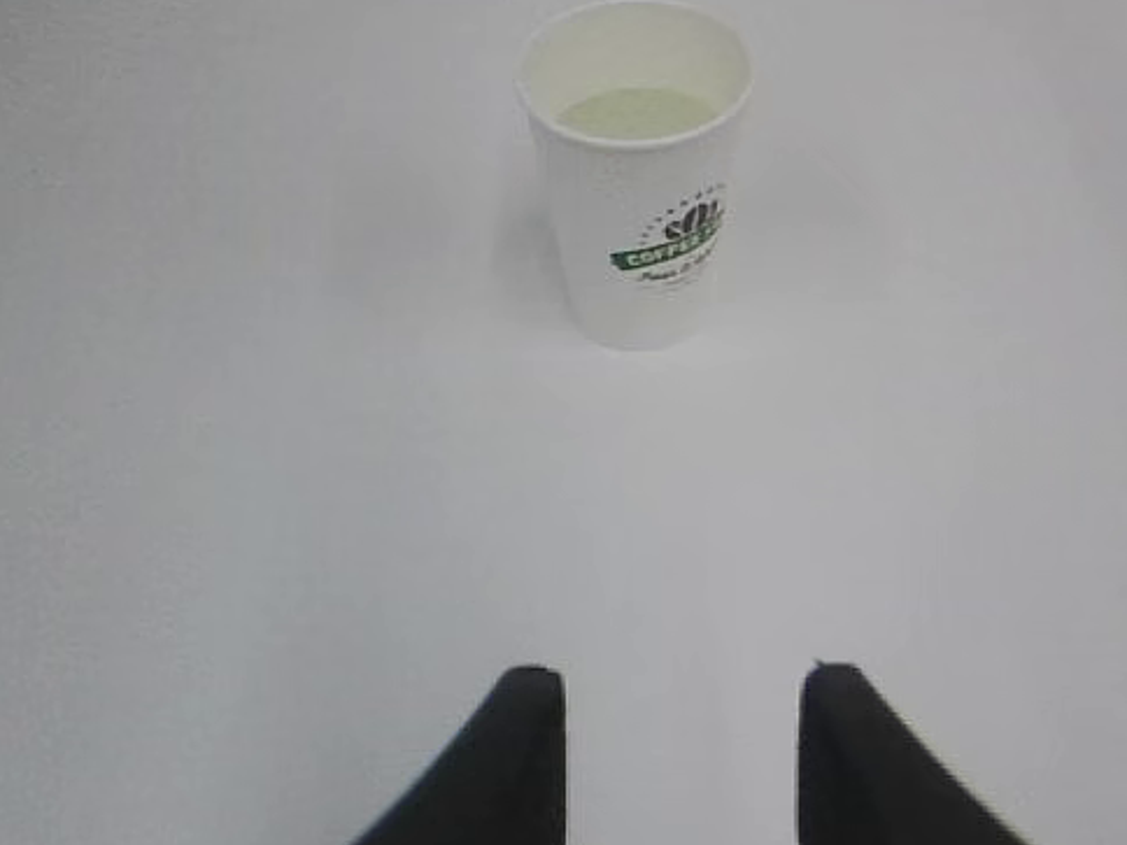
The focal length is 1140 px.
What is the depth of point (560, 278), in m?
0.51
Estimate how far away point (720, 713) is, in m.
0.38
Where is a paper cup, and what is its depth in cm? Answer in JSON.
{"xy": [639, 173], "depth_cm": 39.6}
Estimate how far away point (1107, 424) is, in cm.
45.0
